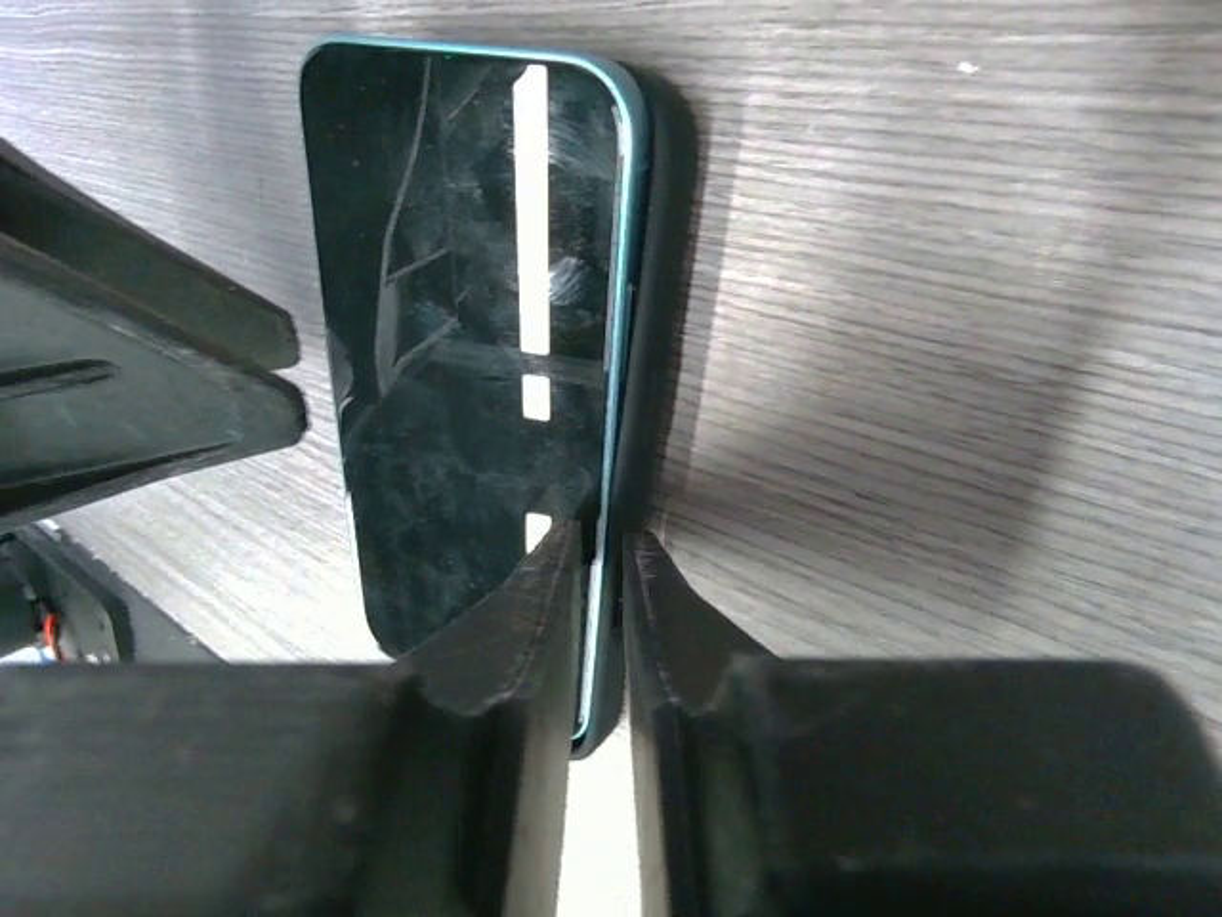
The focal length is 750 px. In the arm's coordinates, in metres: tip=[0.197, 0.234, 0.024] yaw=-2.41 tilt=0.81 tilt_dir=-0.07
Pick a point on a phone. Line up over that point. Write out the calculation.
Phone: pixel (478, 172)
Spot straight below the gripper: (599, 547)
Gap right in the picture ≈ -0.019 m
Gap up in the picture ≈ 0.071 m
Picture right, in the arm's axes = (cos(yaw), sin(yaw)) = (cos(-2.41), sin(-2.41)) = (-0.744, -0.668)
Picture up, in the arm's axes = (-sin(yaw), cos(yaw)) = (0.668, -0.744)
Move = gap right × picture right + gap up × picture up = -0.019 × (-0.744, -0.668) + 0.071 × (0.668, -0.744) = (0.062, -0.040) m
Target = tip + move = (0.197, 0.234) + (0.062, -0.040) = (0.259, 0.194) m
Distance to move = √(0.062² + (-0.040)²) = 0.074 m
Lined up before moving (within 0.02 m)? 0.074 ≥ 0.02, so no
